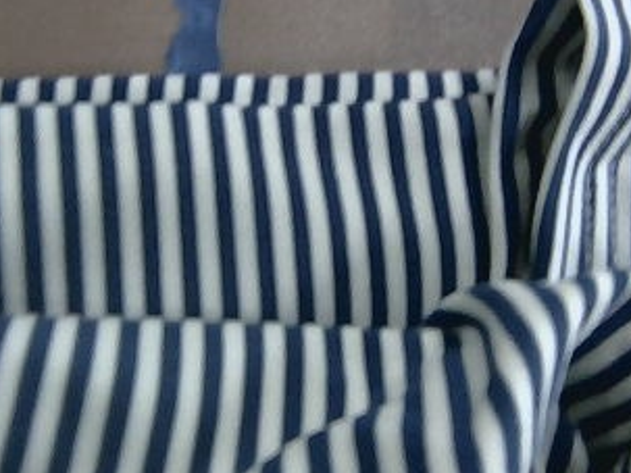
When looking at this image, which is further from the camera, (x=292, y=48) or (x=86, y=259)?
(x=292, y=48)

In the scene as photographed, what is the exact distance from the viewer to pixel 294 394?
14.2 cm

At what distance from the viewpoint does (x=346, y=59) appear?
186 mm

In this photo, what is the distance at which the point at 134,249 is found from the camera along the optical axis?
0.514ft

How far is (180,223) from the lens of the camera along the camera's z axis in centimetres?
15.8

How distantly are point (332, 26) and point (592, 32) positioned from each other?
0.054 m

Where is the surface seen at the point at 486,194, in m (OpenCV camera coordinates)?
(0.029, -0.007, 0.167)

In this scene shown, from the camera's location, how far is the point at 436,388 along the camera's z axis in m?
0.131

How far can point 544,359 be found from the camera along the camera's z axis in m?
0.130

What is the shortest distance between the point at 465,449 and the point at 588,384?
1.31 inches

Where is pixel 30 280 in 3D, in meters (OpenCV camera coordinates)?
(-0.045, 0.007, 0.152)

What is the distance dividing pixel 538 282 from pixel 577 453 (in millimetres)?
27

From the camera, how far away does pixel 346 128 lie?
16.8cm

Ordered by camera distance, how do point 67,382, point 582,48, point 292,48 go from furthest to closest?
point 292,48, point 582,48, point 67,382

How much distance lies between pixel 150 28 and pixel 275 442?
0.083m

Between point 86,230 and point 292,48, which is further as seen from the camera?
point 292,48

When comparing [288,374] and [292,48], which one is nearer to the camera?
[288,374]

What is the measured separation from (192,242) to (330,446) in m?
0.048

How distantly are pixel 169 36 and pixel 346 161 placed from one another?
4.3cm

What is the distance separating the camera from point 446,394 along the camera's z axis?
12.9cm

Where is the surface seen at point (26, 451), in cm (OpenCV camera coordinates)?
(-3.9, 2.9, 13.1)

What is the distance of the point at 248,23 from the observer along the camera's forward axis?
18.2 cm

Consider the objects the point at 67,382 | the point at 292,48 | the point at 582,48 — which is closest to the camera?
the point at 67,382
